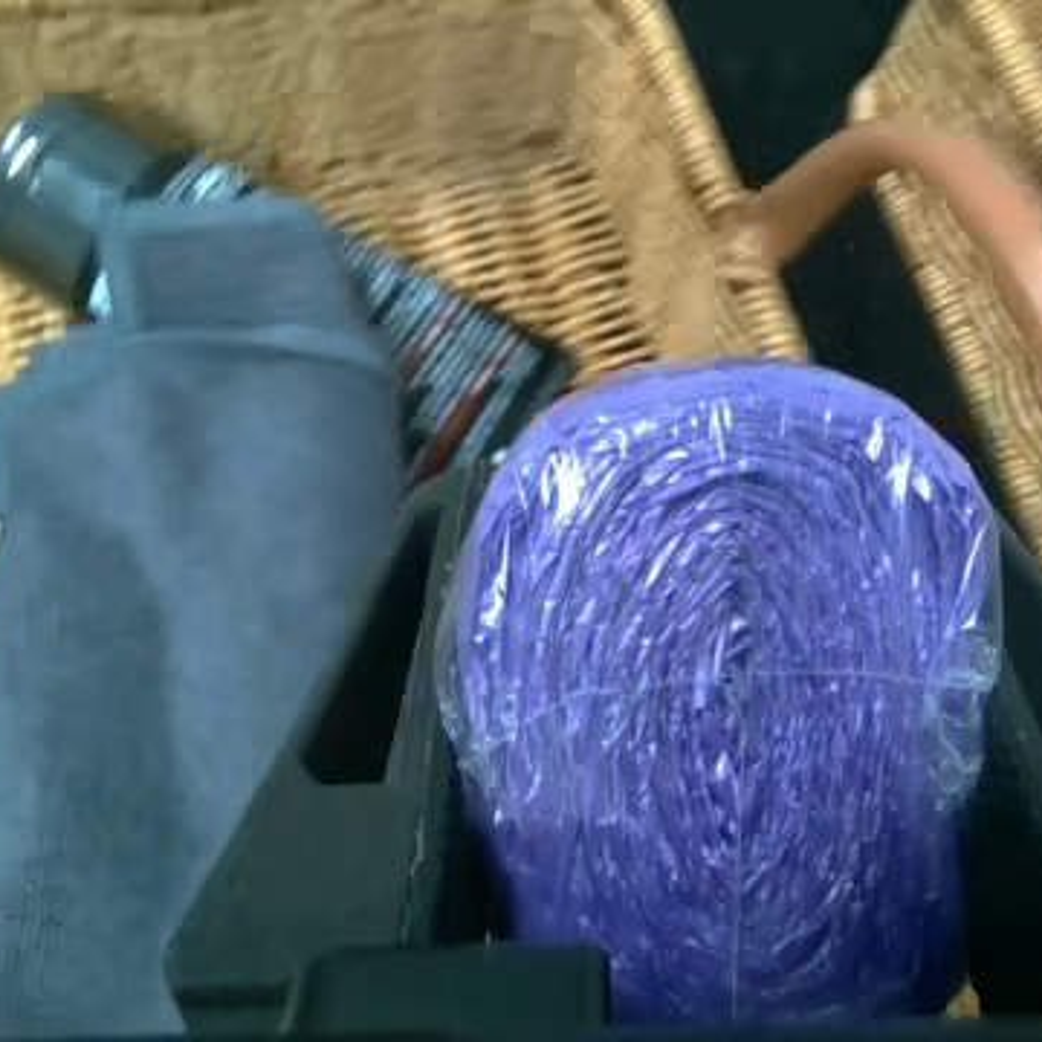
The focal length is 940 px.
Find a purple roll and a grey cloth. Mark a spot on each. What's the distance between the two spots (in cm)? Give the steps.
Purple roll: at (719, 681), depth ≈ 7.5 cm
Grey cloth: at (160, 580), depth ≈ 17.9 cm
Gap across the image ≈ 9.5 cm
Depth gap = 17.9 - 7.5 = 10.4 cm
Distance = √(gap across the image² + depth gap²) = √(9.5² + 10.4²) = 14.1 cm
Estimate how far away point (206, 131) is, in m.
0.24
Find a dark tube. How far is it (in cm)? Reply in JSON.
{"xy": [88, 189], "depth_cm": 19.7}
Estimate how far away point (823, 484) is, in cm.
7.8
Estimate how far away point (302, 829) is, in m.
0.07
